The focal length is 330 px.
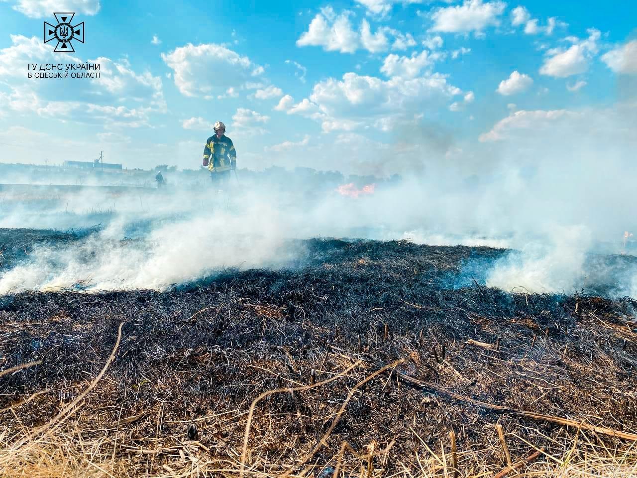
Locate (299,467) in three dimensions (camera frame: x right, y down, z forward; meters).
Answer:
(-0.12, 1.39, 1.98)

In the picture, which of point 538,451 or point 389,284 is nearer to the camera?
point 538,451

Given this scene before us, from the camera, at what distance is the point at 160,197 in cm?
1831

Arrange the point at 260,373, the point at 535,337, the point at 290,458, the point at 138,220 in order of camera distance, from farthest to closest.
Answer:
the point at 138,220
the point at 535,337
the point at 260,373
the point at 290,458

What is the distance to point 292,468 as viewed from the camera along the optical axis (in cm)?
197

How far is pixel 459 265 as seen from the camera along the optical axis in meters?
6.03

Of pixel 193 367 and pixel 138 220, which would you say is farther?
pixel 138 220

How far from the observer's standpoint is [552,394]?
2.54m

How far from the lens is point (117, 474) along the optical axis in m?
1.93

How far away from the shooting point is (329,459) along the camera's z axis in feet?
6.67

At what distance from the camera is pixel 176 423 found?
2297 mm

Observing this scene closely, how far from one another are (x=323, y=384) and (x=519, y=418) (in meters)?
1.44

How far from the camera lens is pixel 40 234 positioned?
823 centimetres

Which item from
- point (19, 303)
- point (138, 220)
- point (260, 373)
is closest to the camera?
point (260, 373)

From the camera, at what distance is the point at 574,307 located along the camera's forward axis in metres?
4.11

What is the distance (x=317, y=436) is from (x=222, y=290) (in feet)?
9.99

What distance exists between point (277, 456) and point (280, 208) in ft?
38.9

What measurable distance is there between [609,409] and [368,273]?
11.6 feet

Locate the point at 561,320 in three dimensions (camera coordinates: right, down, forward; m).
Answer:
(2.77, 0.93, 3.72)

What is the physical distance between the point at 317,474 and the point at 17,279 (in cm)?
630

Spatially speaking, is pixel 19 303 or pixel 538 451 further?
pixel 19 303

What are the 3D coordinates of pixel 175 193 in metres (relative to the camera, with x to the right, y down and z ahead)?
(-8.57, -2.74, 19.59)

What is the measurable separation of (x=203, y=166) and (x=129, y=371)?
9092mm
